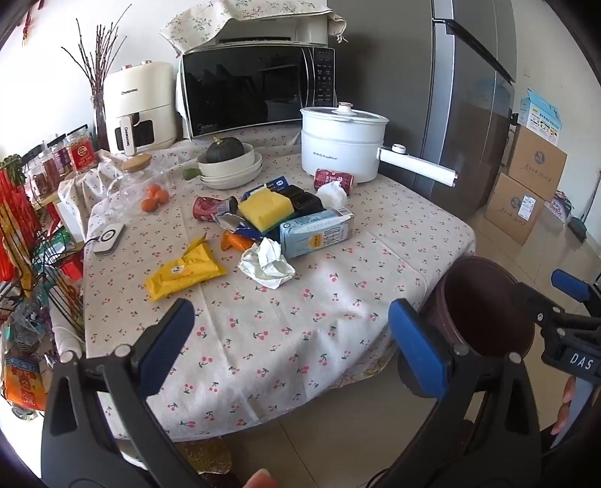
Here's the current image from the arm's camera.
estimated width of the yellow sponge at pixel (266, 207): 6.7cm.
the dark squash at pixel (228, 148) or the yellow wrapper at pixel (197, 266) in front: The yellow wrapper.
the paper at pixel (263, 263) depth value: 29.8cm.
